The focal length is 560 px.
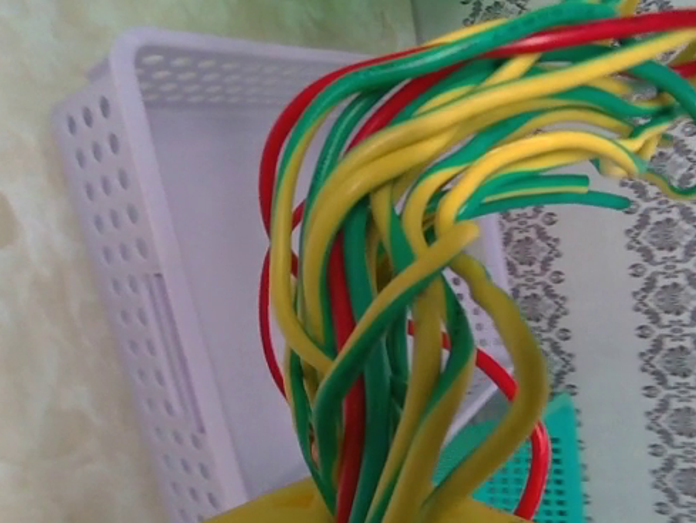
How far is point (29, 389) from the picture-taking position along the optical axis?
0.819 ft

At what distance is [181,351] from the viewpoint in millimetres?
223

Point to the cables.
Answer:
[400, 231]

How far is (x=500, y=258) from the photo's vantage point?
0.489m

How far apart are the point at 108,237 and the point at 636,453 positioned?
1.716 feet

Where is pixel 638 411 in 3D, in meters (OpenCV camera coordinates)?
(0.285, 0.147, 0.528)

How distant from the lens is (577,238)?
21.54 inches

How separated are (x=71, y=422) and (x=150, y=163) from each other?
133 mm

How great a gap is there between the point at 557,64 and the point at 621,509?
23.62 inches

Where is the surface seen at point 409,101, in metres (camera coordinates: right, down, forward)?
(0.008, -0.021, 0.076)

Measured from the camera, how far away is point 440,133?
7.3 centimetres

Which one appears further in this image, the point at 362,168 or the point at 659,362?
the point at 659,362

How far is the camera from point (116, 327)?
0.278m

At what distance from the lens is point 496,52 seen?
7.6 centimetres

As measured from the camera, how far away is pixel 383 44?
52.9 centimetres

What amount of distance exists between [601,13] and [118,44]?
0.612 ft

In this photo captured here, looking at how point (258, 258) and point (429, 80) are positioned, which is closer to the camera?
point (429, 80)

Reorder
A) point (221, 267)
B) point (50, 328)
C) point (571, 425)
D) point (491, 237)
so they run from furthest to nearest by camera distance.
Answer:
point (571, 425)
point (491, 237)
point (221, 267)
point (50, 328)
